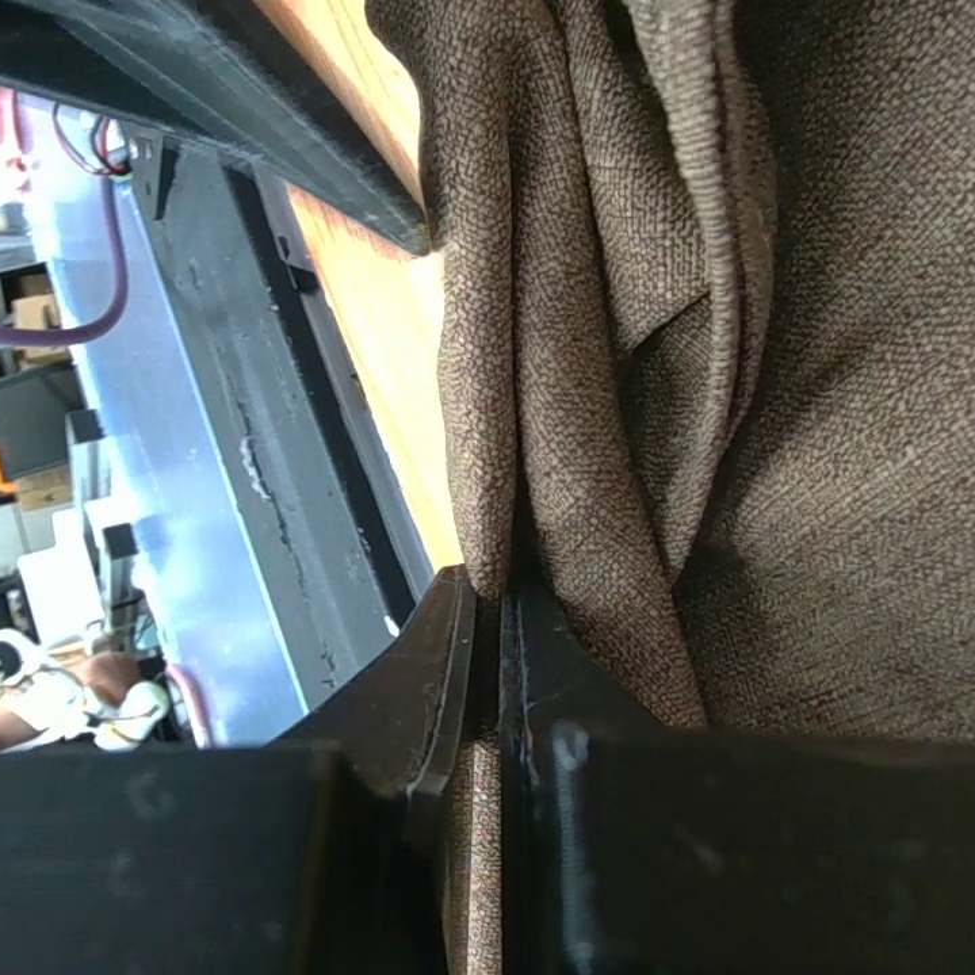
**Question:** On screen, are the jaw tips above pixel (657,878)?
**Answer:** Yes

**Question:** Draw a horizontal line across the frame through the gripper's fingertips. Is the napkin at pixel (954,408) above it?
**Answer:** Yes

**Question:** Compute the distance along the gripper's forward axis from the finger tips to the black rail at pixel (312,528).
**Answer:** 10.2 cm

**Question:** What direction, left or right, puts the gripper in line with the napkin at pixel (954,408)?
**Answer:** Right

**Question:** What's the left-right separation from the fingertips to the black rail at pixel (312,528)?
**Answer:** Left 6.1 cm

